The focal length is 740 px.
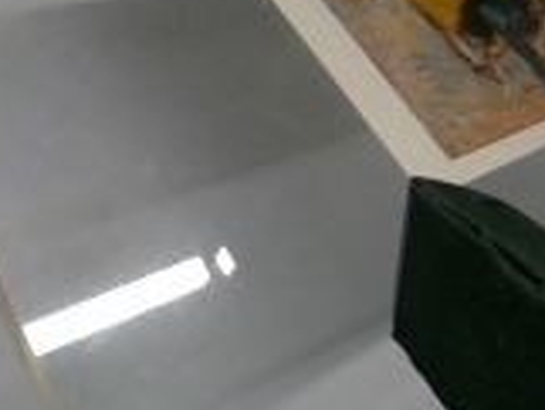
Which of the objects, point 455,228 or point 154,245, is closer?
point 455,228

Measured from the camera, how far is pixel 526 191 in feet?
0.898

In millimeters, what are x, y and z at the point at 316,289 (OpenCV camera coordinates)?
(10, 22, 200)

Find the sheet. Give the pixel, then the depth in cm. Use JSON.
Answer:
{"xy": [116, 93], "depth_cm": 20.9}

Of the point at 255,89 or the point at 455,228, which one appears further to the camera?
the point at 255,89

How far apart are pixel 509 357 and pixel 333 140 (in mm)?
159

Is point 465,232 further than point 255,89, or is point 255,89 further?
point 255,89

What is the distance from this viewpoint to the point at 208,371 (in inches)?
6.65

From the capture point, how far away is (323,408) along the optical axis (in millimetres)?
178

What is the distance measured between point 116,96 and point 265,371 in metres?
0.088

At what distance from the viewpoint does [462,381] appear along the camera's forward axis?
9.4 centimetres

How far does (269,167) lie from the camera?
0.722 ft

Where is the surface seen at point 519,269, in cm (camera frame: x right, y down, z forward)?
(2.6, 0.7, 8.6)

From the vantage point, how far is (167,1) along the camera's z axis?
0.806ft

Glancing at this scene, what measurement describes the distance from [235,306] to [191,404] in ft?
0.099

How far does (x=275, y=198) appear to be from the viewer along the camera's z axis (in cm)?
21.4

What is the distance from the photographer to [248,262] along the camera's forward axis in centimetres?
19.4

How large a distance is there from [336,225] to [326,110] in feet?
0.157
